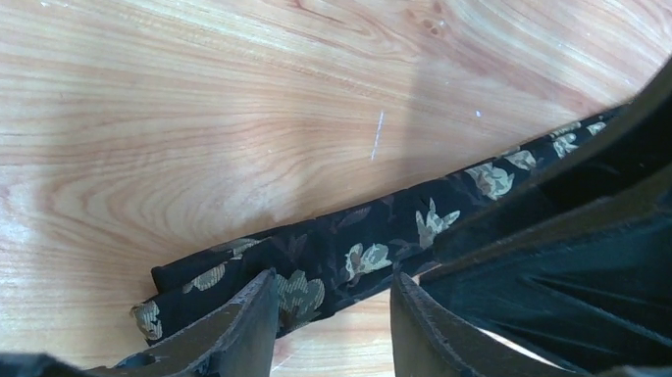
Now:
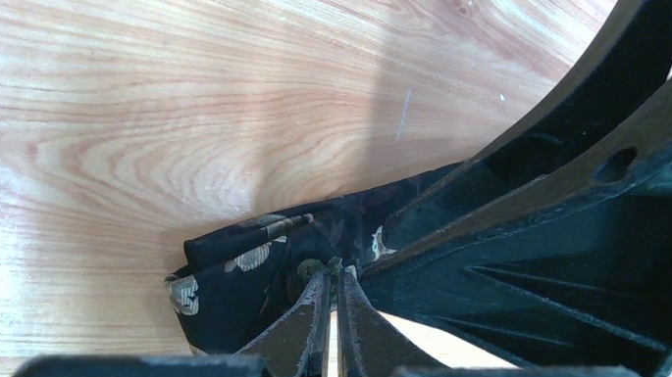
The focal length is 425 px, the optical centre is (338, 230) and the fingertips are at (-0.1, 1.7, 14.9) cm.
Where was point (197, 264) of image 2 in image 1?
[163, 289]
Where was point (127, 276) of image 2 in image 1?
[102, 308]
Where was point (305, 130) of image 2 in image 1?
[277, 158]
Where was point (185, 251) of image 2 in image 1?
[154, 278]
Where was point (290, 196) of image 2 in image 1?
[264, 222]
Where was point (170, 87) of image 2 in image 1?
[139, 125]
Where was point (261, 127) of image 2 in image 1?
[232, 158]
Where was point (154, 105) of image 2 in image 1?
[124, 142]
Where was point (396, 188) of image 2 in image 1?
[369, 208]
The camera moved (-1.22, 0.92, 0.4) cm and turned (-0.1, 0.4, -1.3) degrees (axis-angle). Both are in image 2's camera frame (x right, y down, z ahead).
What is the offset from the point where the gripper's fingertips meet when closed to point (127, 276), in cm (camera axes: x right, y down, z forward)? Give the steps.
In image 1: (102, 308)
Lens distortion: small
Without the rotation = (102, 308) rotated by (0.1, -0.4, 1.3) degrees = (96, 302)
Disparity in x = 96 − 127 = -31 px
Pixels from centre = 96 − 338 = -242 px
Depth = (focal length × move right − pixels from centre × move ahead) / disparity = (425 × (-1.22) − (-242) × 0.4) / (-31) = (-518.5 − (-96.8)) / (-31) = -421.7 / (-31) = 13.6 cm
Right of the camera = (x − centre x) × depth / focal length = (127 − 338) × 13.6 / 425 = -6.8 cm
Down from the camera = (y − centre y) × depth / focal length = (276 − 230) × 13.6 / 425 = 1.5 cm
Offset = (right, down, depth) − fingertips = (-6.8, 1.5, 13.6) − (-0.1, 1.7, 14.9) = (-6.7, -0.2, -1.3) cm
Between the fingers? no
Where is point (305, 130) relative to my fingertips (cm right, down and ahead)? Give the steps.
In image 1: (277, 158)
Lens distortion: small
Without the rotation = (277, 158) rotated by (0.1, -0.4, 1.3) degrees = (276, 156)
Disparity in x = 276 − 305 = -29 px
Pixels from centre = 276 − 338 = -62 px
Depth = (focal length × move right − pixels from centre × move ahead) / disparity = (425 × (-1.22) − (-62) × 0.4) / (-29) = (-518.5 − (-24.8)) / (-29) = -493.7 / (-29) = 17.0 cm
Right of the camera = (x − centre x) × depth / focal length = (305 − 338) × 17.0 / 425 = -1.3 cm
Down from the camera = (y − centre y) × depth / focal length = (130 − 230) × 17.0 / 425 = -4.0 cm
Offset = (right, down, depth) − fingertips = (-1.3, -4.0, 17.0) − (-0.1, 1.7, 14.9) = (-1.2, -5.7, 2.1) cm
Between the fingers? no
